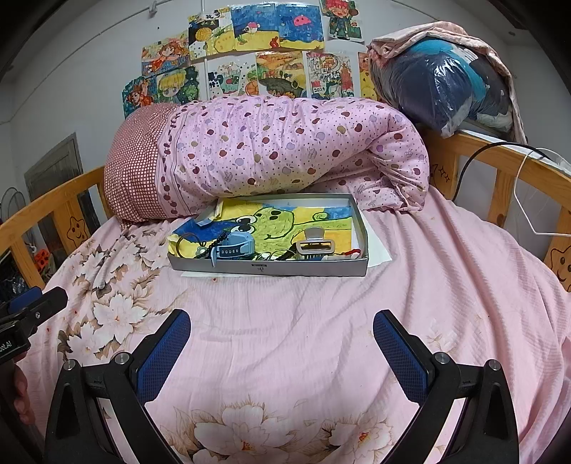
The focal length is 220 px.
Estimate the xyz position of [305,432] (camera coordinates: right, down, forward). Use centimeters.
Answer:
(2.1, 16.2, 14.2)

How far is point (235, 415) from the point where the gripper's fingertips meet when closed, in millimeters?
135

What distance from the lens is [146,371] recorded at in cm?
6.2

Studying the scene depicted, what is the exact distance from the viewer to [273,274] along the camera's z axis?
34.2cm

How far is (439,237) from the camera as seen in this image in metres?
0.327

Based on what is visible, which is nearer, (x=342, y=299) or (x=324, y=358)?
(x=324, y=358)

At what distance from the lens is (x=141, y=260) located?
40.9 centimetres

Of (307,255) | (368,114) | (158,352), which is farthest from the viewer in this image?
(368,114)

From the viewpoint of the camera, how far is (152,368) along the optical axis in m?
0.066

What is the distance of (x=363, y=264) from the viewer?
30.6 centimetres

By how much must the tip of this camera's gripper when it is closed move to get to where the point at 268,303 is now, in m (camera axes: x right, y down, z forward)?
(-0.019, 0.039, 0.165)

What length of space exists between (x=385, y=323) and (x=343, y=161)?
508mm

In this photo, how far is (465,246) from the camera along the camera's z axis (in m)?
0.284

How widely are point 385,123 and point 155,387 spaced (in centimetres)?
54.6

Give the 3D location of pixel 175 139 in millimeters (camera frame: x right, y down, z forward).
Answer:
(-276, -283, 472)

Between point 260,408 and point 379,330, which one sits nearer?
point 379,330

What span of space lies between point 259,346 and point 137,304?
224 mm

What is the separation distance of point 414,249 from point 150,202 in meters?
0.616

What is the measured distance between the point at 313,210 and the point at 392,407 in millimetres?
434

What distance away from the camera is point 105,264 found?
1.236ft

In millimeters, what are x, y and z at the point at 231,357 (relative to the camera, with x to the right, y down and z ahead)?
(-58, 124, 224)

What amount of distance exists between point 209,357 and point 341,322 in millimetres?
163

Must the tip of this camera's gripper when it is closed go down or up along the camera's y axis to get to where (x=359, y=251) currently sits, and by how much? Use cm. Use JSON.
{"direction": "up", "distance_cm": 3.3}

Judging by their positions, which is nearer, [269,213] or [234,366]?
[234,366]

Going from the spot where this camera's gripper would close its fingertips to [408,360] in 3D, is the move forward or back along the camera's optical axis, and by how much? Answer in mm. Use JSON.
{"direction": "back", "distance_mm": 59}

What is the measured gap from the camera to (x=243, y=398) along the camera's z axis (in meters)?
0.178

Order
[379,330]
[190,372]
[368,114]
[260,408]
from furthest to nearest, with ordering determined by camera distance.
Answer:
[368,114]
[190,372]
[260,408]
[379,330]
